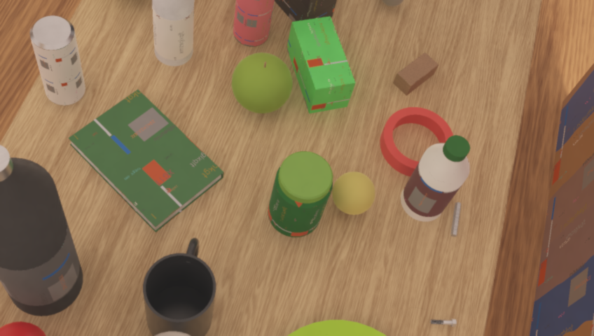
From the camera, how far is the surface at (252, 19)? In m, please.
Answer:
1.08
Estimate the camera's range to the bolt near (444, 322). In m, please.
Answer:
0.97
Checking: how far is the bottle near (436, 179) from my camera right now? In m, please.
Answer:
0.95
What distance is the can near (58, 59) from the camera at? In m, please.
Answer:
0.96
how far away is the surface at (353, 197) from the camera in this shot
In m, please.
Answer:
0.99
